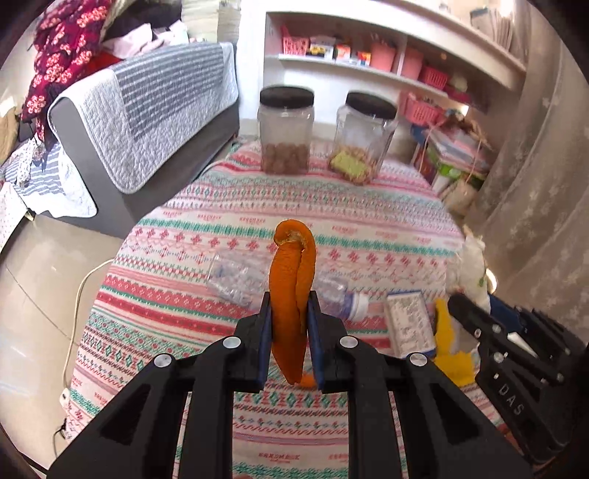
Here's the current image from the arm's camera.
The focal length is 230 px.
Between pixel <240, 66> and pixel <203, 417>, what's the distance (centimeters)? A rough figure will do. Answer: 115 centimeters
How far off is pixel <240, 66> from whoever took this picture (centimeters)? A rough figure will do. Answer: 78 centimeters
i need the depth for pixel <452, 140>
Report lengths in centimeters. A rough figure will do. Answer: 62 centimeters
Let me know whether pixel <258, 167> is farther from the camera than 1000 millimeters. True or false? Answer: false
